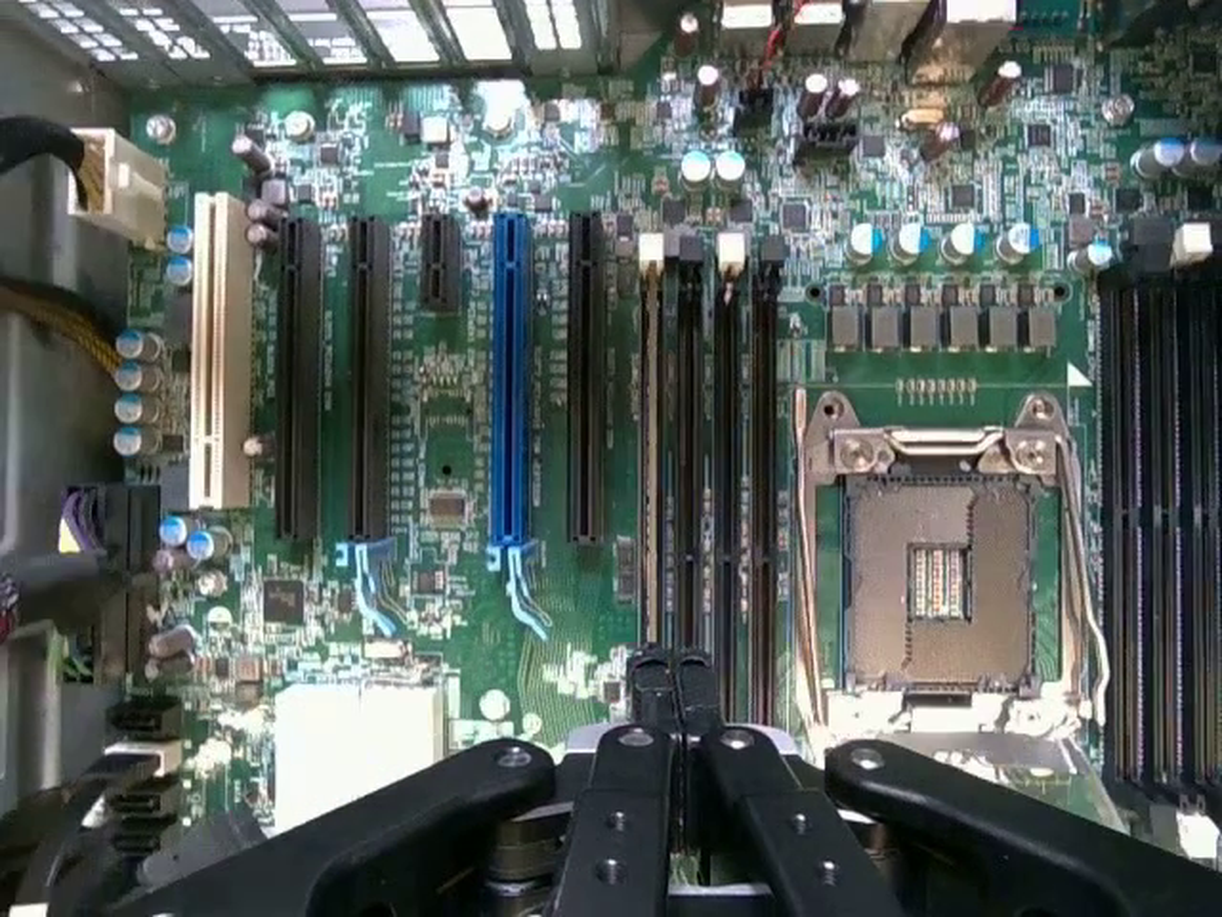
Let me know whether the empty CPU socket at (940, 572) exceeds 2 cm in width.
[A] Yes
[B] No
A
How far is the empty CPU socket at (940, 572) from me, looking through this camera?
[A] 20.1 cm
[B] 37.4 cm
A
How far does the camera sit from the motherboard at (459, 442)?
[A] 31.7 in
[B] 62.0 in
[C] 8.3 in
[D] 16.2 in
C
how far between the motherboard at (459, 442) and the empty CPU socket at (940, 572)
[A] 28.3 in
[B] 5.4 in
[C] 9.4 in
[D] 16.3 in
B
